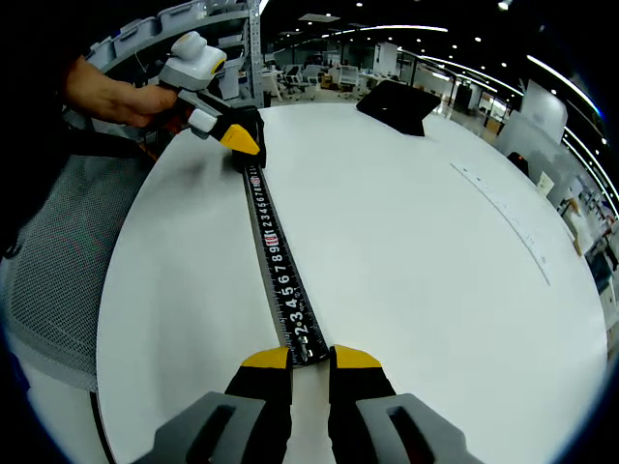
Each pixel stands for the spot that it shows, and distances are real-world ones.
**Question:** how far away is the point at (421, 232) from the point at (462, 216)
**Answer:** Approx. 94 mm

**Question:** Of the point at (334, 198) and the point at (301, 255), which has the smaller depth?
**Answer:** The point at (301, 255)

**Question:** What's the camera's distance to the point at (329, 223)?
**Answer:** Approx. 200 mm

